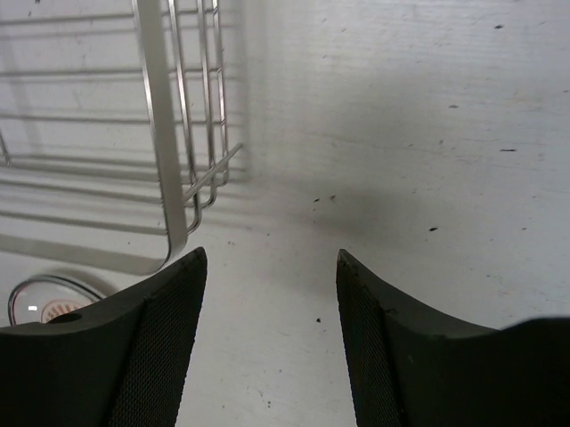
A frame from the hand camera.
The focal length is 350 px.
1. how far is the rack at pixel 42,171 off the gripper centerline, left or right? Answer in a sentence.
In the left-right direction, the rack at pixel 42,171 is displaced from the claw by 21.0 centimeters left.
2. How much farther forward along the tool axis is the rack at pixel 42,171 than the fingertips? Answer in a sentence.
To be level with the rack at pixel 42,171, the gripper must still advance 14.3 centimeters.
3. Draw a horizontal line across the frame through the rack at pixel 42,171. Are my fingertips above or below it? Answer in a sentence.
In the frame, the fingertips are below the rack at pixel 42,171.
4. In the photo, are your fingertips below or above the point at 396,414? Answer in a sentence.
In the photo, the fingertips are above the point at 396,414.
